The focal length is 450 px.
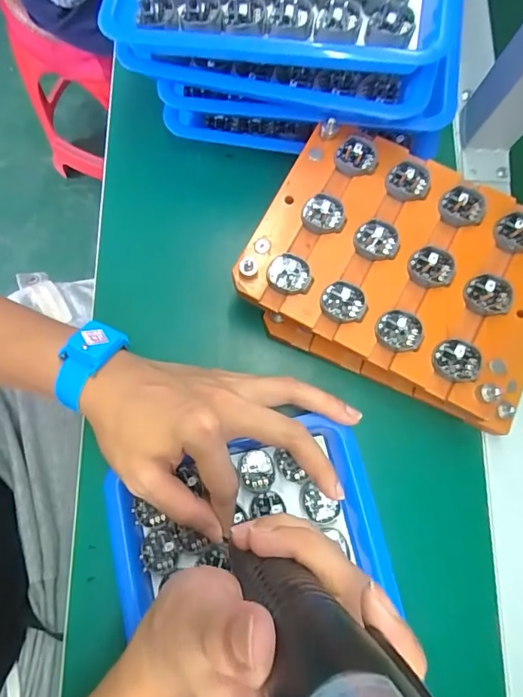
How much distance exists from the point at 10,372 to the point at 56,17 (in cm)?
65.5

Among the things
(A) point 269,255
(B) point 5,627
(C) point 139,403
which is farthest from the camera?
(B) point 5,627

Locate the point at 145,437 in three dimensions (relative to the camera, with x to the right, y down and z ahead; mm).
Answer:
(-69, 53, 259)

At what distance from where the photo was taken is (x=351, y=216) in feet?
1.026

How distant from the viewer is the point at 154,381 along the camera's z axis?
0.930 feet

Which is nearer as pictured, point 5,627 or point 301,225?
point 301,225

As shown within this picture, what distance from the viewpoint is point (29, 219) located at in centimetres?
115.5

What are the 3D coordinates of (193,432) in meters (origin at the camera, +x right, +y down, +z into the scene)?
(-0.040, 0.048, 0.255)

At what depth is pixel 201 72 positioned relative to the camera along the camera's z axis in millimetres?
302

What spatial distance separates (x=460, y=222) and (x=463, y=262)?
0.029 metres

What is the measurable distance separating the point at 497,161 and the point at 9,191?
121.9 cm

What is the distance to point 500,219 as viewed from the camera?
31.8cm

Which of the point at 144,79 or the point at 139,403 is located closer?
the point at 139,403

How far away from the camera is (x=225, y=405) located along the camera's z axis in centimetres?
27.8

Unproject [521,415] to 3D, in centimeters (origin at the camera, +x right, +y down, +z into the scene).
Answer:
(18.9, 4.9, 35.4)

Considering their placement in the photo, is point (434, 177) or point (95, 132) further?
point (95, 132)

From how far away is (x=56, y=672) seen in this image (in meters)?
0.379

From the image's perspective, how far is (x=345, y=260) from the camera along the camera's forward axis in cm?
30.8

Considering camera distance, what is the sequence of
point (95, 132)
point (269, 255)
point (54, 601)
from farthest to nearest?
point (95, 132) > point (54, 601) > point (269, 255)

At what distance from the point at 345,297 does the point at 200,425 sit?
0.411ft

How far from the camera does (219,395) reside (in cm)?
27.9

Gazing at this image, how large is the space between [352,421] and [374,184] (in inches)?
6.41

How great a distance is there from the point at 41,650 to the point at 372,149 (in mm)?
495
